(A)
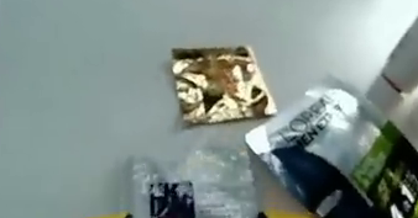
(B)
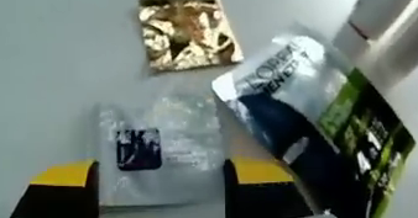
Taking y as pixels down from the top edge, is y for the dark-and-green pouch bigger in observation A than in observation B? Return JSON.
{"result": "yes"}
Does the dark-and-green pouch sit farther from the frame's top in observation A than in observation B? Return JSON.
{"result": "yes"}
